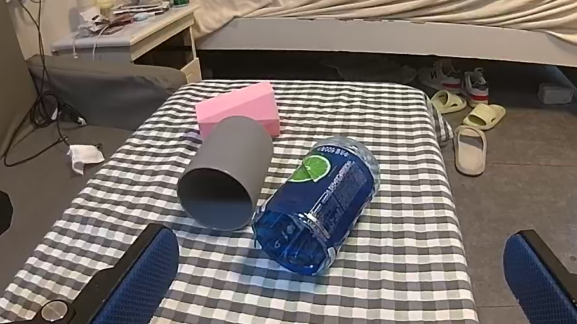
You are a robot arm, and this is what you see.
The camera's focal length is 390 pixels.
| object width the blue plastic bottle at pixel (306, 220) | 5.9cm |
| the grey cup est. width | 6.3cm |
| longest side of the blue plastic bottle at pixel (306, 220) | 11.8cm |
